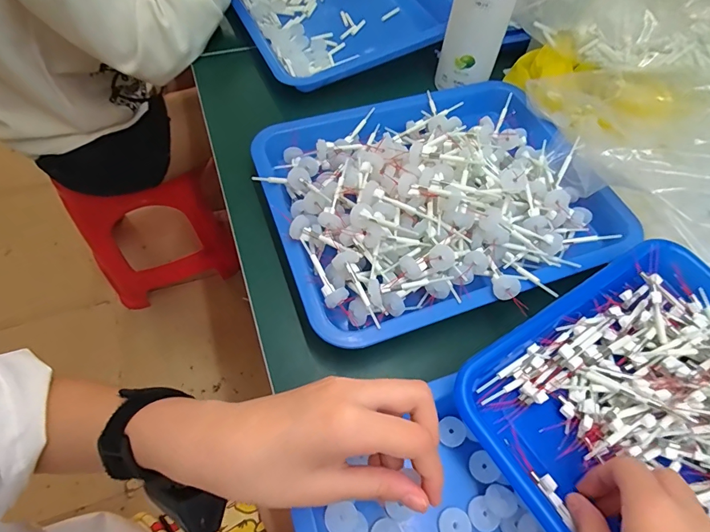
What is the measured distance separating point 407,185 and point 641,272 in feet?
0.677

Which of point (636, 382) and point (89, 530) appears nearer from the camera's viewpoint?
point (636, 382)

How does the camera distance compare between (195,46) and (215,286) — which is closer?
(195,46)

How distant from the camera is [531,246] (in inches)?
14.17

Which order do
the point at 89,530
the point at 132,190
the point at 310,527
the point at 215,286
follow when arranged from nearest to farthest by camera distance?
the point at 310,527 < the point at 89,530 < the point at 132,190 < the point at 215,286

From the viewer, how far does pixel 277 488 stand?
203 millimetres

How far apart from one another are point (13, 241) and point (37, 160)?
2.643 ft

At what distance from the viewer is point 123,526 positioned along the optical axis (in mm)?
439

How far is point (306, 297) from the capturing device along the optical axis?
33.4 cm

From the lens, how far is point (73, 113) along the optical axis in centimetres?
63.7

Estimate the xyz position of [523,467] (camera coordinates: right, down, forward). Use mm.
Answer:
(111, 133, 268)

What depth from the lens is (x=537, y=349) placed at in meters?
0.304

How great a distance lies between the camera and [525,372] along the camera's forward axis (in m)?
0.300

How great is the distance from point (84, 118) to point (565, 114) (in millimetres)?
699

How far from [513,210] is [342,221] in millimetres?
170

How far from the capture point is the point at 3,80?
1.907 ft

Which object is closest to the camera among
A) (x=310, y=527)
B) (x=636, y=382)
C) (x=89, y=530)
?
(x=310, y=527)

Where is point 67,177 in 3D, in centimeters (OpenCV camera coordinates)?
(-52.6, -16.1, 74.6)

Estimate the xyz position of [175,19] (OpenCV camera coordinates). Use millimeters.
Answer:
(-214, -294, 485)

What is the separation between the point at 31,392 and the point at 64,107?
0.524m

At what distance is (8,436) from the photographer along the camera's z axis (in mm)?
271

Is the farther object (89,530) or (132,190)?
(132,190)

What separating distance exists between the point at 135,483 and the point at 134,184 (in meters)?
0.686
